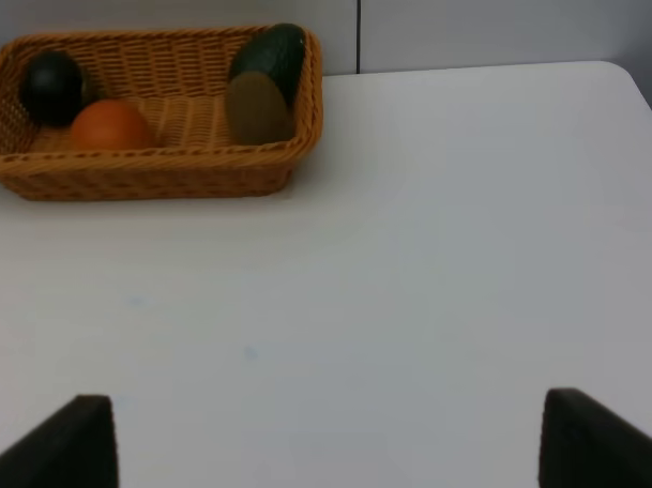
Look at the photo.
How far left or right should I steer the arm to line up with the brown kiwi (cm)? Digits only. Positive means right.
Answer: -4.2
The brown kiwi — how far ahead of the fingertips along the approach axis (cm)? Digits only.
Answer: 43.7
